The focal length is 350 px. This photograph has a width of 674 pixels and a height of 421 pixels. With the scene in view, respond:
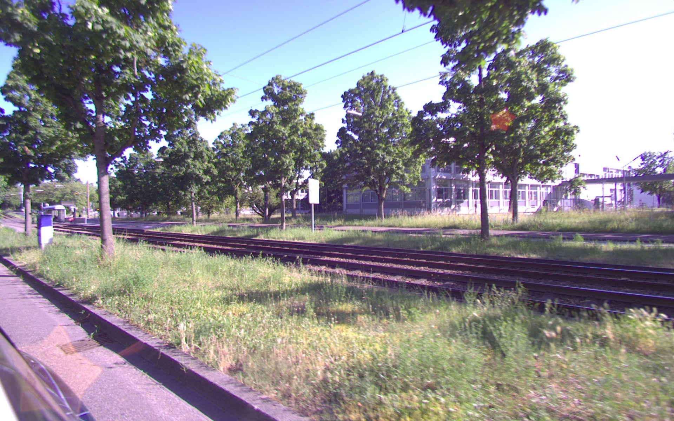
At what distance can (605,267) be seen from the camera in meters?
9.41

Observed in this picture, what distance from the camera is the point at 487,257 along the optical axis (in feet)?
37.6

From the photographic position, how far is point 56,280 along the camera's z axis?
7.36 m

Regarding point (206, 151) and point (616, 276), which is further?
point (206, 151)

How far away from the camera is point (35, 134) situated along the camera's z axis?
16092 mm

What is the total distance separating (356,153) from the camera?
30010 mm

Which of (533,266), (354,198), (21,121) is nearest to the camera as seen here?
(533,266)

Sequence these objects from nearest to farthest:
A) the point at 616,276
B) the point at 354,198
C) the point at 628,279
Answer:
the point at 628,279
the point at 616,276
the point at 354,198

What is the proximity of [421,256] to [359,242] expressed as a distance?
4.27m

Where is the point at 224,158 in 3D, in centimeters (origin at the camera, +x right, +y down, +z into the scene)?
(-1503, -700, 4899)

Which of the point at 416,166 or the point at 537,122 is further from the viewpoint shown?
the point at 416,166

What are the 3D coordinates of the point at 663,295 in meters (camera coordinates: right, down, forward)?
(6.06, 1.53, 6.40)

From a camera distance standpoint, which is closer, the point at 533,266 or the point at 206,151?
the point at 533,266

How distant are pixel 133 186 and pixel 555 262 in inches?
3097

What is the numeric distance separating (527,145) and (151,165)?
67.9 meters

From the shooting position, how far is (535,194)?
2160 inches

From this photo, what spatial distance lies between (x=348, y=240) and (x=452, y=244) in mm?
4955

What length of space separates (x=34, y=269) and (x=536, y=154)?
2674cm

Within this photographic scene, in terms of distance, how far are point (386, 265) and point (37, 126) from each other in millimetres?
16976

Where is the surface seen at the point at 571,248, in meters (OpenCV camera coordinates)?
(7.93, 1.26, 11.58)

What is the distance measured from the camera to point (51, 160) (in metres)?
17.4

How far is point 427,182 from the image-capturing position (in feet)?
134

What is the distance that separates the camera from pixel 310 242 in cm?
1750
